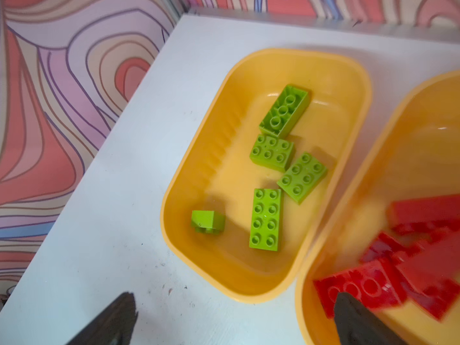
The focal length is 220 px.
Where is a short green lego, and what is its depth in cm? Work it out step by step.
Position in the image: (206, 221)
Edge pixels: (191, 220), (224, 223)
Size in pixels = √((224 − 191)² + (223 − 220)²) = 33 px
Actual size ≈ 4.2 cm
Depth = focal length × actual size / size in pixels = 220 × 4.2 / 33 = 28.0 cm
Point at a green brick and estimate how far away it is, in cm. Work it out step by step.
Position in the image: (288, 108)
Edge pixels: (273, 104), (297, 120)
Size in pixels = √((297 − 273)² + (120 − 104)²) = 29 px
Actual size ≈ 3.8 cm
Depth = focal length × actual size / size in pixels = 220 × 3.8 / 29 = 28.8 cm
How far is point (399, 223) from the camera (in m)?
0.18
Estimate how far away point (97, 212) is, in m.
0.39
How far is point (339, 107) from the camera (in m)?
0.26
